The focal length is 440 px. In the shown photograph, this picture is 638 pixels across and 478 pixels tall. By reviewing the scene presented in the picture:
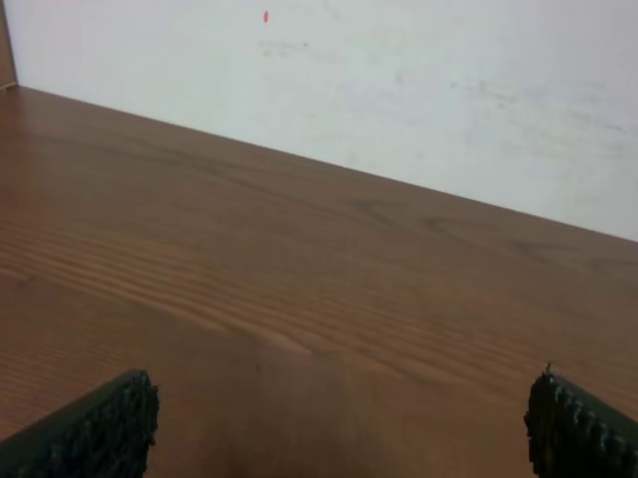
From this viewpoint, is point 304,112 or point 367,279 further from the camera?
point 304,112

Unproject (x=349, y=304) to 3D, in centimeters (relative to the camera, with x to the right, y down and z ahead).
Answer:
(2.6, 5.6, 37.7)

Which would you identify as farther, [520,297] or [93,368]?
[520,297]

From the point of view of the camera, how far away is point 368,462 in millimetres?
261

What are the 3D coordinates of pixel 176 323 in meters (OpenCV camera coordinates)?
(-0.103, 0.062, 0.329)

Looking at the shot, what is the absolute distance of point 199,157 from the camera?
0.567 m

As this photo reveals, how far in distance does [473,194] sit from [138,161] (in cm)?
43.5

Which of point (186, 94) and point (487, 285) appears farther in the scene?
point (186, 94)

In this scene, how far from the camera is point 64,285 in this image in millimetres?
343

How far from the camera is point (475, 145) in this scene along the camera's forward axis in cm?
57.3

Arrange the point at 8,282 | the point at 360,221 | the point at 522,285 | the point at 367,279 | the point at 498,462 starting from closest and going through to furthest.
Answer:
the point at 498,462
the point at 8,282
the point at 367,279
the point at 522,285
the point at 360,221

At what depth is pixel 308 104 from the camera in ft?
1.940

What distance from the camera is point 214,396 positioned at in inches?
11.14

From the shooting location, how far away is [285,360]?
31.7 centimetres

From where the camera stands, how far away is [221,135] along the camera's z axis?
64.1 cm

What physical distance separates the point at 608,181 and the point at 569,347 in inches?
11.88

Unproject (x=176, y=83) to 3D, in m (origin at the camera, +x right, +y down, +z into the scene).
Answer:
(-0.193, -0.212, 0.615)

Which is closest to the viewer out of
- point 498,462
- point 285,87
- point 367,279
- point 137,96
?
point 498,462

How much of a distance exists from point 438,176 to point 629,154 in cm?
24.2

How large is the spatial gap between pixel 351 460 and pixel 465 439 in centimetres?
8.1

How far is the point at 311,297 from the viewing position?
376mm

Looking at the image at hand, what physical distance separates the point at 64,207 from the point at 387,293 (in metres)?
0.311

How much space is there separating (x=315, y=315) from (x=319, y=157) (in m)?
0.320
